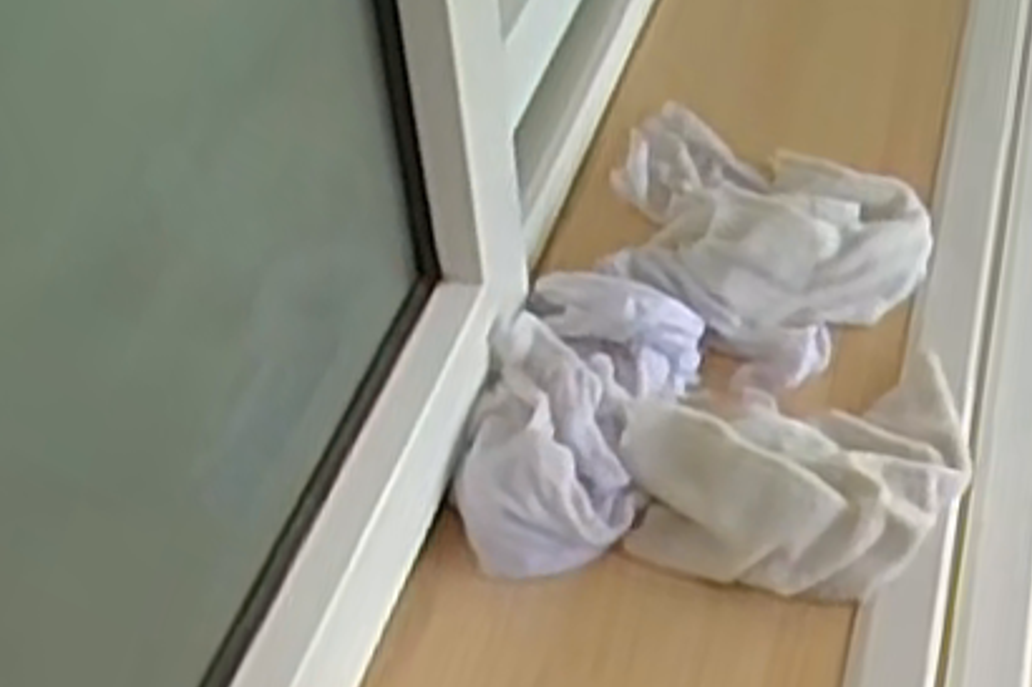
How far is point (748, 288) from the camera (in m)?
0.708
